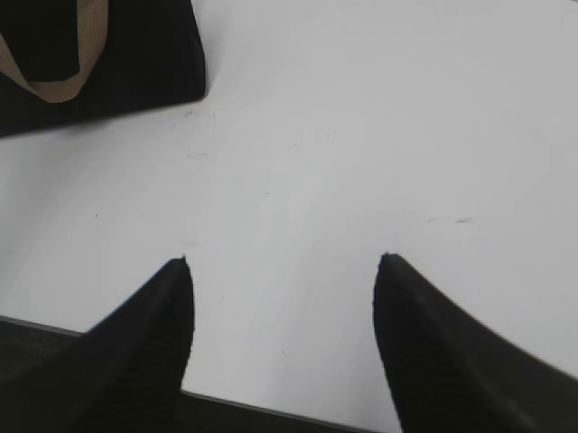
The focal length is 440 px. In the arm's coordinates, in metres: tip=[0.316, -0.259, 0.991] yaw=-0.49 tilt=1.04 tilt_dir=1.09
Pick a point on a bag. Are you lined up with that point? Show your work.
Bag: at (135, 54)
Where the gripper would land if lowered straight down: (287, 425)
Offset right in the image: about -0.137 m
Offset up in the image: about 0.309 m
Image right, in the arm's axes = (cos(yaw), sin(yaw)) = (cos(-0.49), sin(-0.49)) = (0.882, -0.471)
Image up, in the arm's axes = (-sin(yaw), cos(yaw)) = (0.471, 0.882)
Move = offset right * image right + offset up * image up = -0.137 * (0.882, -0.471) + 0.309 * (0.471, 0.882) = (0.025, 0.337) m
Target = tip + move = (0.316, -0.259) + (0.025, 0.337) = (0.341, 0.078) m
Length of the move = sqrt(0.025^2 + 0.337^2) = 0.338 m
Lined up (within 0.02 m)? 0.338 >= 0.02, so no
